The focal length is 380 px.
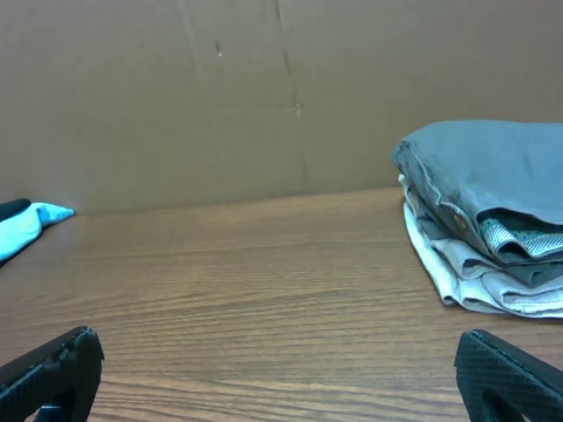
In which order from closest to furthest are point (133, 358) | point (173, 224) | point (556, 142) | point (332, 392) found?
point (332, 392), point (133, 358), point (556, 142), point (173, 224)

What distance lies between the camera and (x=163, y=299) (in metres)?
0.450

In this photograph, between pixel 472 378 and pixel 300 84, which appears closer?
pixel 472 378

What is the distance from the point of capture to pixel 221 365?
343 millimetres

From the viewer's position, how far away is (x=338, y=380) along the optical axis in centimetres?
30.6

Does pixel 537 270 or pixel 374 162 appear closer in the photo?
pixel 537 270

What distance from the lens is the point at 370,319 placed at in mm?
361

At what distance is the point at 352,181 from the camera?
64.4cm

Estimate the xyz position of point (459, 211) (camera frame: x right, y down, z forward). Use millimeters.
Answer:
(158, 1, 339)

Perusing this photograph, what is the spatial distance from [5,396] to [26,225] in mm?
747

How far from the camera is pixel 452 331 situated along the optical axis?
330 mm

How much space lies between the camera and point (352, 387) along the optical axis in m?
0.298

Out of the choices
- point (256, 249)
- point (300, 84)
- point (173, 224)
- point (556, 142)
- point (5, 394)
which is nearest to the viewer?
point (5, 394)

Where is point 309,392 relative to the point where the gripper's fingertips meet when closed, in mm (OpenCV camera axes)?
(23, 110, 207)

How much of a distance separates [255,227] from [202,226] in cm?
9.6

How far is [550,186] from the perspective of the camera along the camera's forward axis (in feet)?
1.158

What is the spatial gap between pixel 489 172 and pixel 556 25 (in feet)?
0.958

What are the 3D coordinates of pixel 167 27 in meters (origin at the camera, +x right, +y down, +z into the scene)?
(-0.174, -0.279, 0.573)

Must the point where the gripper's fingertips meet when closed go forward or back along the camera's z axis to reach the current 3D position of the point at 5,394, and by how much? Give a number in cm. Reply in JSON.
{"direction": "back", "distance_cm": 3.2}

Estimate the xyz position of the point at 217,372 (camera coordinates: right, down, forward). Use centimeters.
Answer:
(-5.7, 14.3, 33.5)

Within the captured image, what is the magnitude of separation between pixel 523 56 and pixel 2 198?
3.186 feet

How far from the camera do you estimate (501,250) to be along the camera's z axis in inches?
12.54

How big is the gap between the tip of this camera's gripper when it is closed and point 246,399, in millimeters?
242

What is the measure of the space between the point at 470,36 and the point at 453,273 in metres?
0.349

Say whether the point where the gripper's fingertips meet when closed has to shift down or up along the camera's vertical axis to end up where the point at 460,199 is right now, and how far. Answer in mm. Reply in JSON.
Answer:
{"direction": "up", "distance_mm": 44}

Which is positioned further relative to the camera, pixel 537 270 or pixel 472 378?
pixel 537 270

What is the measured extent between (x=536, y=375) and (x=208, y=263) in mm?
465
